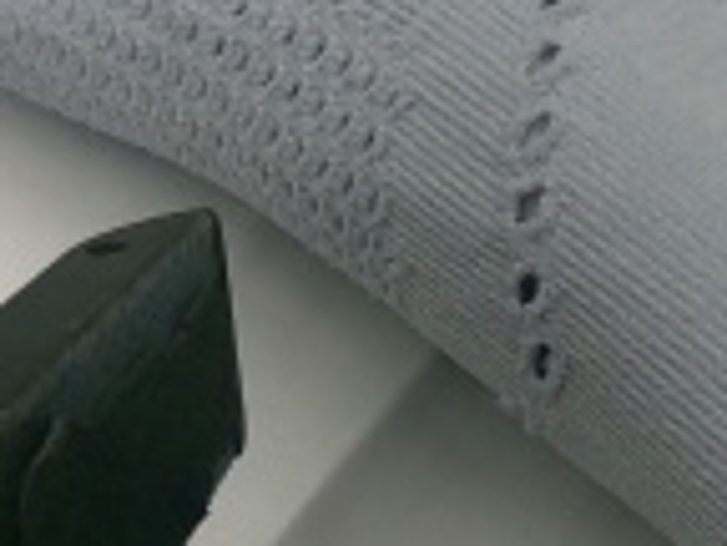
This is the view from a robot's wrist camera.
distance camera the surface at (663, 396)
Use a full sentence.
The surface at (663, 396) has a depth from the camera of 3.1 inches.
how about the surface at (355, 53), is it farther than 7.8 inches from the camera
(yes/no)
no
In this picture, how far from the camera is the surface at (618, 295)? Use a full sentence.
The distance from the camera to the surface at (618, 295) is 3.2 inches.
How far off is the surface at (497, 179) from the surface at (663, 396)? Use a full sentence.
The segment joining the surface at (663, 396) and the surface at (497, 179) has a length of 0.8 inches.
How far back from the lens is the surface at (497, 179)? Use a full sentence.
The camera sees the surface at (497, 179) at a depth of 3.3 inches.
What's the distance from my viewpoint to the surface at (547, 265)? Use a full sentence.
The distance between the lens and the surface at (547, 265) is 3.2 inches.
how far away is the surface at (618, 295) from the surface at (547, 265)
Use a full sentence.
The Euclidean distance from the surface at (547, 265) to the surface at (618, 295) measures 0.2 inches.
